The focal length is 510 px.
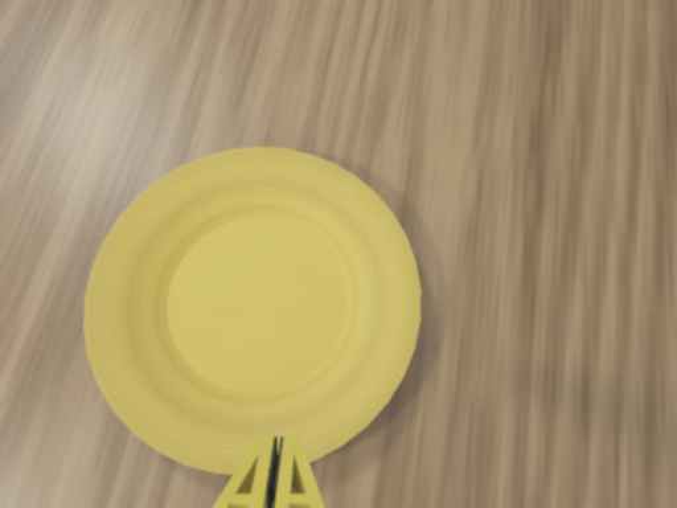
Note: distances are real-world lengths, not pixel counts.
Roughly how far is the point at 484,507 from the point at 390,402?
0.059 m

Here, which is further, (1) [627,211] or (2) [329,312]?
(1) [627,211]

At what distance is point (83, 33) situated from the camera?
30.2 cm

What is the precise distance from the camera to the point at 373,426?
0.761 ft

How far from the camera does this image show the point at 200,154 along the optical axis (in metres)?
0.277

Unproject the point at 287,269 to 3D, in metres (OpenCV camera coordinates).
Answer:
(-0.025, 0.008, 0.252)

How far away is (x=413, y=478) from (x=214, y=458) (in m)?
0.087

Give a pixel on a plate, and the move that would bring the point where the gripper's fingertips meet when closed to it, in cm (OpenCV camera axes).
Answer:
(251, 307), offset (-2.6, -2.7, 10.9)

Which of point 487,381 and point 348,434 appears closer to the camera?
point 348,434

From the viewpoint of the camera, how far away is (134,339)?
0.762 feet

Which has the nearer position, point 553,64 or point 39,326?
point 39,326

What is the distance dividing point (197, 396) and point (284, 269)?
71mm

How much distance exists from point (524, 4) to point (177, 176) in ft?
0.769

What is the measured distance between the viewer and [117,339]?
0.755 feet

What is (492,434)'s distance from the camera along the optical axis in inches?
9.12

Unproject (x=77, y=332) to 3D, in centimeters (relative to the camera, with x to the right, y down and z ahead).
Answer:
(-12.5, 3.8, 24.4)

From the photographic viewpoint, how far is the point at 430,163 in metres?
0.277

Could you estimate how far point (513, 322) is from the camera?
0.249 meters
